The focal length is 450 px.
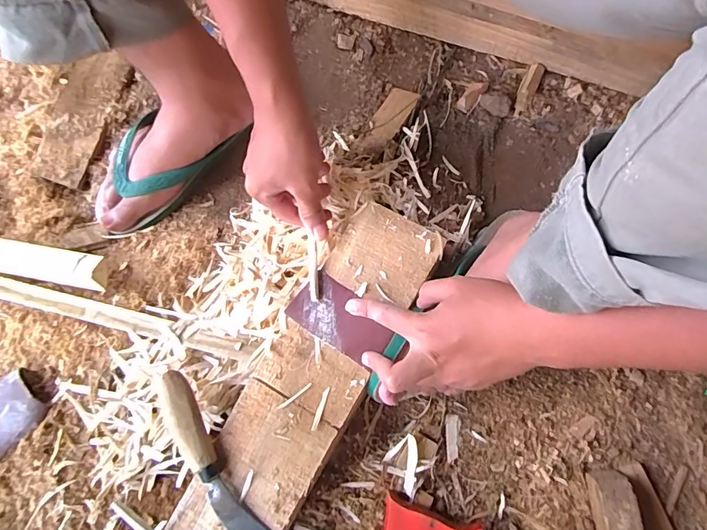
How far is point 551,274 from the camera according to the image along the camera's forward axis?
0.261 meters

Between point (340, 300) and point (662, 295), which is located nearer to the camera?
point (662, 295)

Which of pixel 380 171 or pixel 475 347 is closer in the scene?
pixel 475 347

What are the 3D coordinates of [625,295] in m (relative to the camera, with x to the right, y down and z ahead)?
(0.145, 0.016, 0.232)

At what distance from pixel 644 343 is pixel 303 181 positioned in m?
0.287

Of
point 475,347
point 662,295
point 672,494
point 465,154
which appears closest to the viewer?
point 662,295

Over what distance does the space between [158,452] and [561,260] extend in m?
0.400

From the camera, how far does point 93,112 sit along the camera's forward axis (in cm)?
56.6

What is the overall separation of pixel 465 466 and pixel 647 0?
0.395 m

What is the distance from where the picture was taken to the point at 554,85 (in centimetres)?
51.2

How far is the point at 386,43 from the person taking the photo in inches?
21.69

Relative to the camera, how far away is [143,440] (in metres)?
0.437

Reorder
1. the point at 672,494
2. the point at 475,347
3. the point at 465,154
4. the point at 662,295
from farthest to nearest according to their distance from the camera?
the point at 465,154 > the point at 672,494 > the point at 475,347 > the point at 662,295

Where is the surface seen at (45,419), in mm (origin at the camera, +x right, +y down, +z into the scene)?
(-298, 150, 444)

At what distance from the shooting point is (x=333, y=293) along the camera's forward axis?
43.1 centimetres

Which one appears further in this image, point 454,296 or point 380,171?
point 380,171

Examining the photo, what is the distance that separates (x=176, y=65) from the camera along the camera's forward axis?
1.481 feet

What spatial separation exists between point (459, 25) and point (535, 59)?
0.095 m

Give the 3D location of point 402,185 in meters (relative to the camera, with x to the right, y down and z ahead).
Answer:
(0.054, -0.086, 0.482)

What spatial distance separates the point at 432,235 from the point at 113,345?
1.113 ft

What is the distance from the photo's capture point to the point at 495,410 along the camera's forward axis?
1.481 feet

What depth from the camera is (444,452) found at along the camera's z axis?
433 millimetres

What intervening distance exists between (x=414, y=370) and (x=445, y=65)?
377 mm
